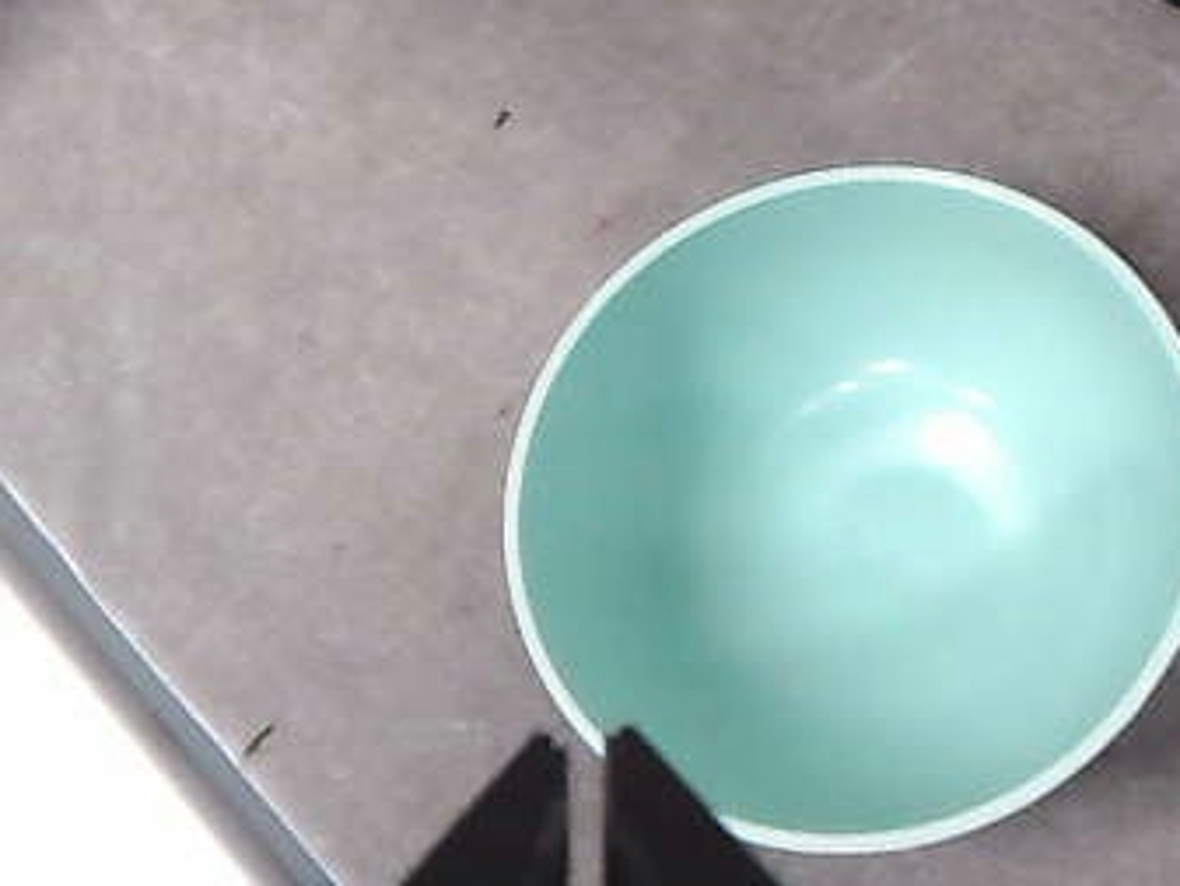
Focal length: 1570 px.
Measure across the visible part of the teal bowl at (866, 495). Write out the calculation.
Actual span ≈ 11.8 cm
Opposite edges: (568, 333), (1160, 674)
Span in pixels = √((1160 − 568)² + (674 − 333)²) = 683 px
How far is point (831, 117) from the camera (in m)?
0.351
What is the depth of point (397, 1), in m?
0.408
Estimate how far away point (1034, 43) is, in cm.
33.9
